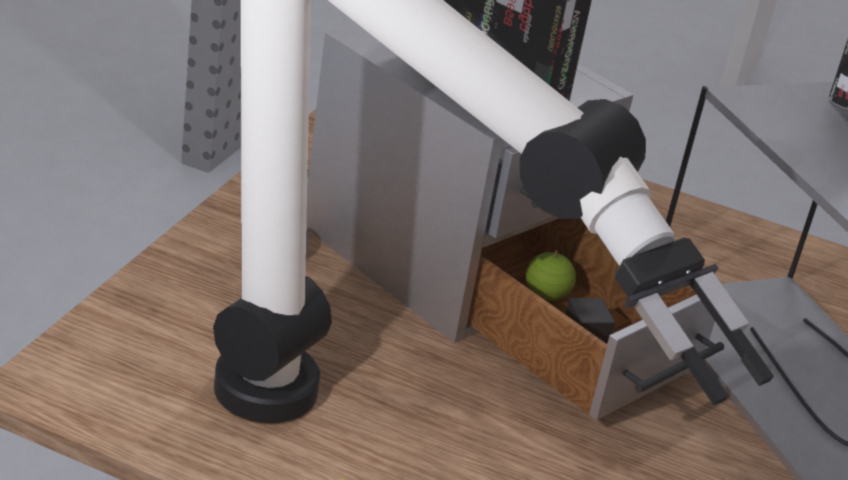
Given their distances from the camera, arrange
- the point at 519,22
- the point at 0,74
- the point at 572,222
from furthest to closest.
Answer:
1. the point at 0,74
2. the point at 572,222
3. the point at 519,22

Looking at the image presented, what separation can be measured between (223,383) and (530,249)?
0.535m

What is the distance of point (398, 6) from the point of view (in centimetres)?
142.0

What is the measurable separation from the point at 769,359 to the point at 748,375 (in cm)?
5.4

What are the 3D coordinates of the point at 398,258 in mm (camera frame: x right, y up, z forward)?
(-33, -24, 1896)

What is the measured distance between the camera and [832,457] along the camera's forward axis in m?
1.754

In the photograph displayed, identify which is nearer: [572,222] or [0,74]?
[572,222]

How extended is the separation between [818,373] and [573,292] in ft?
1.089

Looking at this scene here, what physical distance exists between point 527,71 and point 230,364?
1.608 feet

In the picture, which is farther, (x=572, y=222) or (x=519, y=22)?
(x=572, y=222)

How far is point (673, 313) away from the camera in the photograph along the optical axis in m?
1.739

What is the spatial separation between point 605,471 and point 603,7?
11.154 ft

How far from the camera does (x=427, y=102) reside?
5.807 ft

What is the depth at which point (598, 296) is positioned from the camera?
195.2 cm

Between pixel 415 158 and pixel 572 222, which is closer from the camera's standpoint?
pixel 415 158

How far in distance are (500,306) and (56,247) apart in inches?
68.11

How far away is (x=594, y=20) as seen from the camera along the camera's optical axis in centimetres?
480.1

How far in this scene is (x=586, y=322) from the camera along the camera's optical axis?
1833 mm

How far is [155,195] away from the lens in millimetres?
3523

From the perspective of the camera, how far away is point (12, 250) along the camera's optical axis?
3248mm

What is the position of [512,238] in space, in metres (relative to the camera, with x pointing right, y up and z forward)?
(0.121, 0.002, 2.012)

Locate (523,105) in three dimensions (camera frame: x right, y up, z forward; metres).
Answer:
(0.097, 0.131, 1.438)

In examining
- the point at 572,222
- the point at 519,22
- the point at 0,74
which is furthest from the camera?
the point at 0,74
